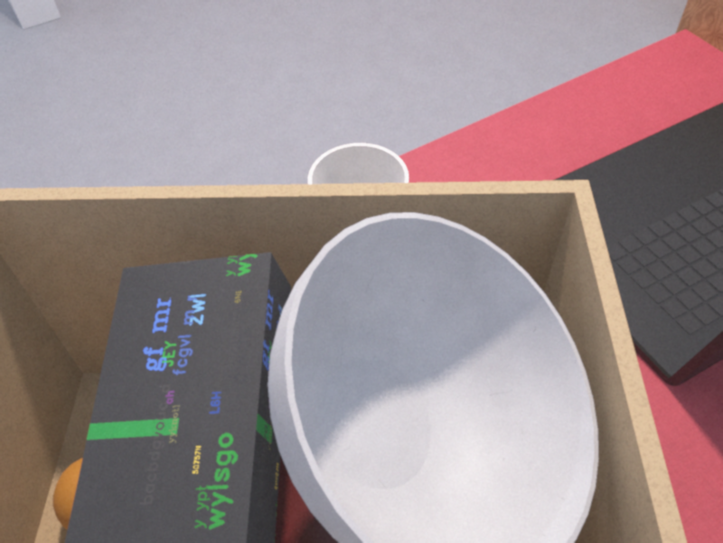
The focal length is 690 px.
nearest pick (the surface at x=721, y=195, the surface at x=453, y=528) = surface at x=453, y=528
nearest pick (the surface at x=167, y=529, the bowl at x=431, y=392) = surface at x=167, y=529
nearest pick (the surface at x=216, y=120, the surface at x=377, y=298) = surface at x=377, y=298
